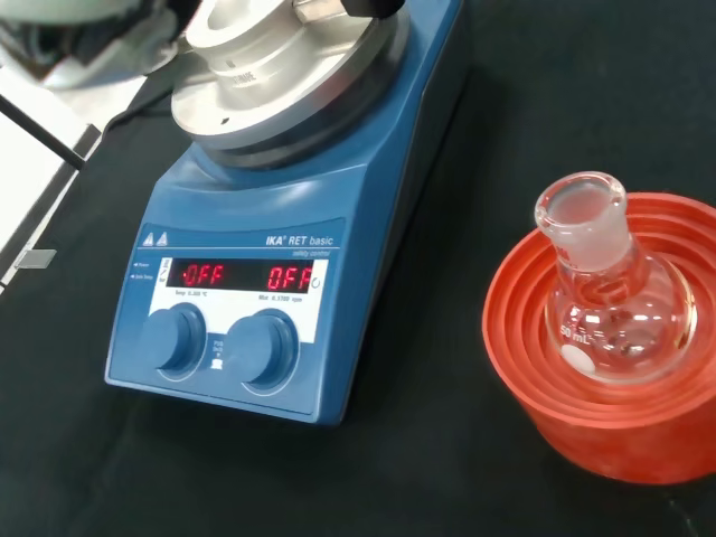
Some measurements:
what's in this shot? A blue piece of lab equipment with two knobs and a lit red display sits on a dark bench, next to a clear glass flask resting in a red ribbed holder.
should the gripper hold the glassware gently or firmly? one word Gently
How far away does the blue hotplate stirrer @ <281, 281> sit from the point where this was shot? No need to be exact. around 13 inches
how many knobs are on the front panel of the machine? There are two knobs.
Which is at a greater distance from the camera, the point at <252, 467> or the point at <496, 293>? the point at <252, 467>
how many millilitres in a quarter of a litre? 250 mL
